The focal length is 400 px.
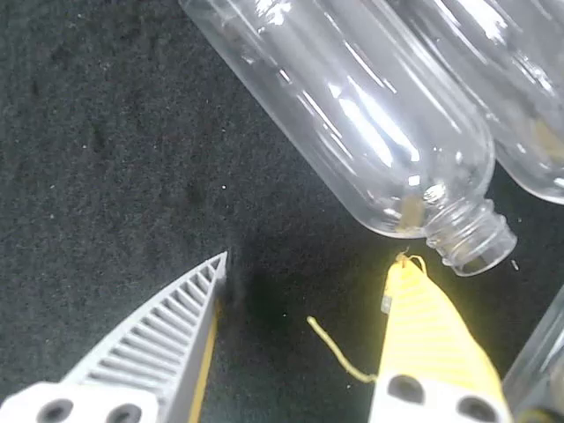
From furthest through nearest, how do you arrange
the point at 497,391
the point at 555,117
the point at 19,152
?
the point at 19,152 > the point at 555,117 > the point at 497,391

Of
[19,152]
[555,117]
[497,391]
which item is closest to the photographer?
[497,391]

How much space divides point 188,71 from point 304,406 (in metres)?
0.12

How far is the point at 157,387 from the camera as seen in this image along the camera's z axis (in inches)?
3.02

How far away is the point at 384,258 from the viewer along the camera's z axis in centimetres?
13.3

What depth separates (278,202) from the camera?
5.39 inches

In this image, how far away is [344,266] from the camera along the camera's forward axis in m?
0.13

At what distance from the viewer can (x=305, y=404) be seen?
5.18 inches

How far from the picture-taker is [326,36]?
0.12 metres

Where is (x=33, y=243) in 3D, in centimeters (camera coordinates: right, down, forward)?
(-8.5, 1.3, 14.3)

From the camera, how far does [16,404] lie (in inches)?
2.62

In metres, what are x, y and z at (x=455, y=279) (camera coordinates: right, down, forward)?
(0.060, 0.024, 0.131)

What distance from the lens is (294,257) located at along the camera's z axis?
135mm

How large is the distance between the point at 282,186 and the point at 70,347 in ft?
0.30

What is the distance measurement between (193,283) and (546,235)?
11.3 centimetres

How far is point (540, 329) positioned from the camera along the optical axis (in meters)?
0.13

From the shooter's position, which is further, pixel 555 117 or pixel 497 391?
pixel 555 117

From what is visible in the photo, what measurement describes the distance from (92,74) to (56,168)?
37mm

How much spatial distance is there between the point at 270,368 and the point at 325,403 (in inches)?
0.82

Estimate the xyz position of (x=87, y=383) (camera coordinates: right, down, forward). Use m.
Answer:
(-0.034, 0.033, 0.075)

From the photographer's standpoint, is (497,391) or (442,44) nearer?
(497,391)

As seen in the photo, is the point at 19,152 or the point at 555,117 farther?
the point at 19,152

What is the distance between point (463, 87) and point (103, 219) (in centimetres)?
12.9
